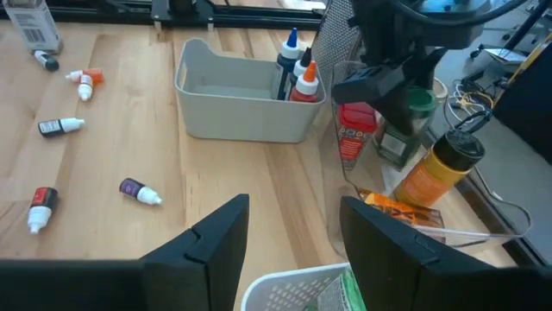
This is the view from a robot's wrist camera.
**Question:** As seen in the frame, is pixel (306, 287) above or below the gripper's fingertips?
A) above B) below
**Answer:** B

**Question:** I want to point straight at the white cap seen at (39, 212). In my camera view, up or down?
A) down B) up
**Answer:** A

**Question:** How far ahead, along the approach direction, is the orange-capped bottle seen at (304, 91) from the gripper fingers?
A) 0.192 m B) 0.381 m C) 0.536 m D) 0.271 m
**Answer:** D

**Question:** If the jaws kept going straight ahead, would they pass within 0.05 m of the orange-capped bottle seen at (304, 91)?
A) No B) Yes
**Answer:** B

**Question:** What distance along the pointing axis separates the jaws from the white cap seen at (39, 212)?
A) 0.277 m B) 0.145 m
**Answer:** B

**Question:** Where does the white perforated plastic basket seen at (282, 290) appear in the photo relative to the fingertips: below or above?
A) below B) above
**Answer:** A

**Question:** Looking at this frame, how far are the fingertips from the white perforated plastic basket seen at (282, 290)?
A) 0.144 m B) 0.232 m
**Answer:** A

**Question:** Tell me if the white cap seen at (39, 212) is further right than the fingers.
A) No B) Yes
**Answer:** A

